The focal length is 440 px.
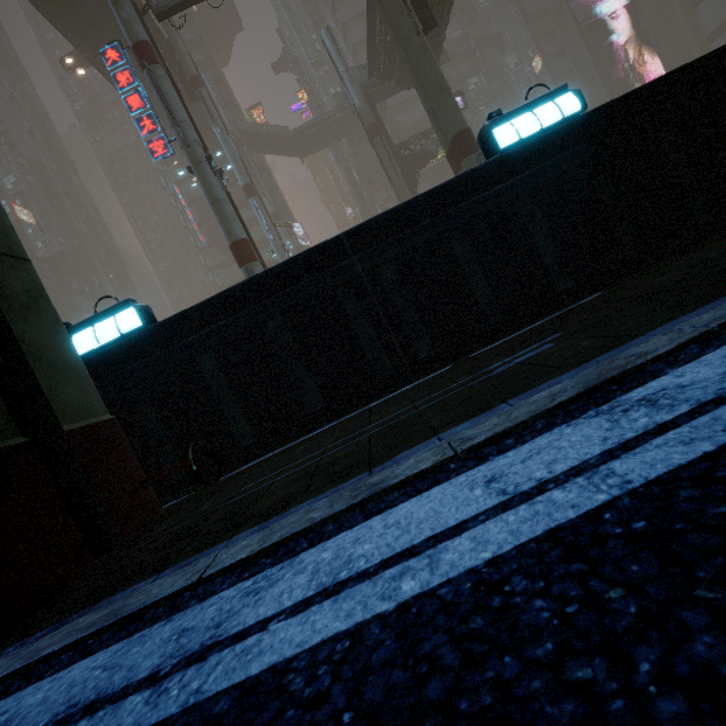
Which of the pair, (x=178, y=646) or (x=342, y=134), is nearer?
(x=178, y=646)

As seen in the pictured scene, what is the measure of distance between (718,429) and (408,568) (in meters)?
0.90

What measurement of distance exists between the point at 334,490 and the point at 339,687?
1.45 meters

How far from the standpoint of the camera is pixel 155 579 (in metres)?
2.35

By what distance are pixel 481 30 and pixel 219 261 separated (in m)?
46.7

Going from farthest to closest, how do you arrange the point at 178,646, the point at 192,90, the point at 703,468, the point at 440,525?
the point at 192,90 > the point at 178,646 > the point at 440,525 > the point at 703,468

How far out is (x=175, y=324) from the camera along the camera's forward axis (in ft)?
17.6

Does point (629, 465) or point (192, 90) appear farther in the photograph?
point (192, 90)

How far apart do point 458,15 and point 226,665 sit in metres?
71.9

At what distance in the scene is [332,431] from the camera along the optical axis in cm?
451

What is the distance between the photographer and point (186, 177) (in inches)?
2299

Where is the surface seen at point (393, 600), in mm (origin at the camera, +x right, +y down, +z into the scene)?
(77, 594, 1092)

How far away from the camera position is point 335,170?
7587cm

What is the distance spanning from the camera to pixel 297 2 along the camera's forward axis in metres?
56.7

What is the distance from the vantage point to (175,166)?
191ft

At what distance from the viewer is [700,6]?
6671 centimetres

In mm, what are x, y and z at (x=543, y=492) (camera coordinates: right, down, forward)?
(520, 373, 1240)

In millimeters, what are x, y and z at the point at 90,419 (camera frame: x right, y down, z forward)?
(-2590, 536, 4274)

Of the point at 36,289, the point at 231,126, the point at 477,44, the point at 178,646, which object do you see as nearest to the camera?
the point at 178,646

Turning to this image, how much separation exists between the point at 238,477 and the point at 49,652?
2.57 meters

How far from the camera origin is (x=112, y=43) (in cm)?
1885

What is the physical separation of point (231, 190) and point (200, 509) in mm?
61313

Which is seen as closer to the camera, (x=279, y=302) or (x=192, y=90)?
(x=279, y=302)
